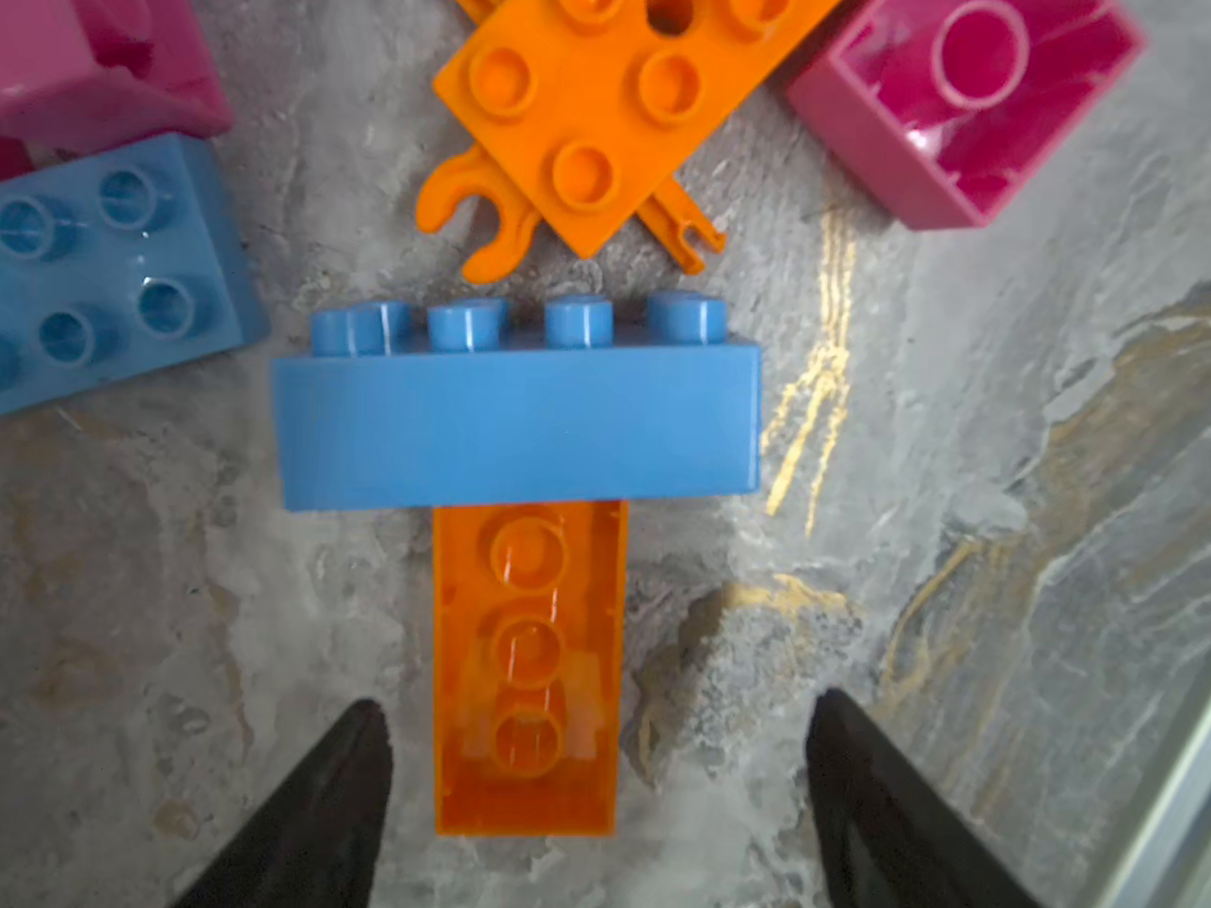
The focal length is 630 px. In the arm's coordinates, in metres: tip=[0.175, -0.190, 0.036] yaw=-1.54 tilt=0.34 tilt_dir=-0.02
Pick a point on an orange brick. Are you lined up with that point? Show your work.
Orange brick: at (529, 667)
Spot straight below the gripper: (588, 667)
Gap right in the image ≈ -0.010 m
Gap up in the image ≈ 0.000 m
Image right, in the arm's axes = (cos(yaw), sin(yaw)) = (cos(-1.54), sin(-1.54)) = (0.031, -1.000)
Image up, in the arm's axes = (-sin(yaw), cos(yaw)) = (1.000, 0.031)
Move = gap right × image right + gap up × image up = -0.010 × (0.031, -1.000) + 0.000 × (1.000, 0.031) = (0.000, 0.010) m
Target = tip + move = (0.175, -0.190) + (0.000, 0.010) = (0.175, -0.180) m
Length of the move = √(0.000² + 0.010²) = 0.010 m
Lined up (within 0.02 m)? 0.010 < 0.02, so yes
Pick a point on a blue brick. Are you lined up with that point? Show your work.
Blue brick: at (513, 432)
Spot straight below the gripper: (588, 667)
Gap right in the image ≈ -0.010 m
Gap up in the image ≈ 0.044 m
Image right, in the arm's axes = (cos(yaw), sin(yaw)) = (cos(-1.54), sin(-1.54)) = (0.031, -1.000)
Image up, in the arm's axes = (-sin(yaw), cos(yaw)) = (1.000, 0.031)
Move = gap right × image right + gap up × image up = -0.010 × (0.031, -1.000) + 0.044 × (1.000, 0.031) = (0.044, 0.011) m
Target = tip + move = (0.175, -0.190) + (0.044, 0.011) = (0.219, -0.179) m
Length of the move = √(0.044² + 0.011²) = 0.045 m
Lined up (within 0.02 m)? 0.045 ≥ 0.02, so no
